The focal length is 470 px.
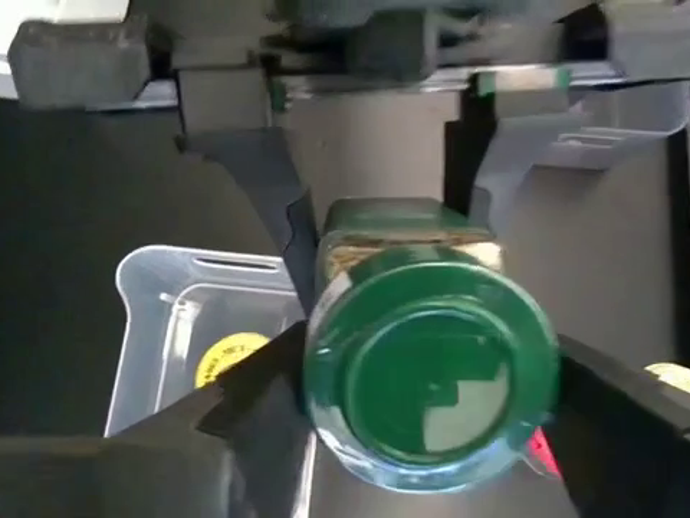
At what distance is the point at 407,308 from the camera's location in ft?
0.250

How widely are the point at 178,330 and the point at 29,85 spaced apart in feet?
0.939

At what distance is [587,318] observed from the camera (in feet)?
1.229

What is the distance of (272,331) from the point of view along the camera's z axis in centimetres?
37.7

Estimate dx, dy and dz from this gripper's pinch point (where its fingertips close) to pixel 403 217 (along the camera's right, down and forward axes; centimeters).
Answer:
(-0.3, -3.0, 1.8)

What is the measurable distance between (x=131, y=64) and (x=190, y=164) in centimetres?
31.1

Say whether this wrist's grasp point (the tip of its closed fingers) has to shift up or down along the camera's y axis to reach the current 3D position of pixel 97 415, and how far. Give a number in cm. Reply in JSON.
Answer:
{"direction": "down", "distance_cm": 10.0}

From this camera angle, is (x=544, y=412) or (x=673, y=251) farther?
(x=673, y=251)

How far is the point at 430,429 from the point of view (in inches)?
3.14

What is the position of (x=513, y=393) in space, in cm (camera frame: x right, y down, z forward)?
(2.9, 2.3, 7.9)

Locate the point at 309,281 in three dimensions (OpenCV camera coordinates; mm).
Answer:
(-11, 7, 151)

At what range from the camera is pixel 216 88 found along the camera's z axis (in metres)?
0.122

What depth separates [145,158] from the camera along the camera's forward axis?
0.414 metres

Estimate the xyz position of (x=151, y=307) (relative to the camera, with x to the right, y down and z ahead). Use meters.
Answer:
(-0.139, 0.035, 0.348)

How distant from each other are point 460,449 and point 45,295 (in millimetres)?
403

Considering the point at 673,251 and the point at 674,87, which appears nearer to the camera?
the point at 674,87

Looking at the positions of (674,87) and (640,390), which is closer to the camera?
(640,390)

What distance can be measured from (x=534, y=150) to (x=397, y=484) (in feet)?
0.318

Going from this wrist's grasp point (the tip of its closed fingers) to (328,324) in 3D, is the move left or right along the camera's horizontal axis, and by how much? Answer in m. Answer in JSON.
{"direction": "left", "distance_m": 0.021}

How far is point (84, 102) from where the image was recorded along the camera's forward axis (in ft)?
0.381

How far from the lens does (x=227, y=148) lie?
127mm

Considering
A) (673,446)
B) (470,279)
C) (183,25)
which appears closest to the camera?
(673,446)

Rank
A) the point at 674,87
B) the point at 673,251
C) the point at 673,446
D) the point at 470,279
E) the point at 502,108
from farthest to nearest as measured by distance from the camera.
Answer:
the point at 673,251, the point at 674,87, the point at 502,108, the point at 470,279, the point at 673,446

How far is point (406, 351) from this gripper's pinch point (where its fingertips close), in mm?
32

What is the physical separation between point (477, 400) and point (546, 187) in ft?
1.208

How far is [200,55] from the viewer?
0.121 metres

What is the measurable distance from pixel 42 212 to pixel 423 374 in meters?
0.423
